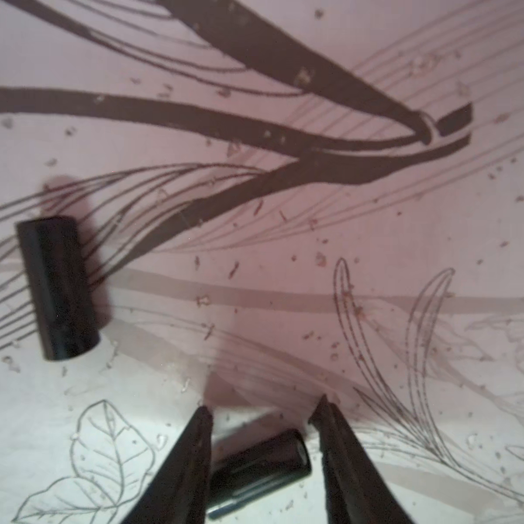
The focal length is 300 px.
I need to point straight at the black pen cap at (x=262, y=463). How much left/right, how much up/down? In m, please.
0.000 meters to the right, 0.011 meters down.

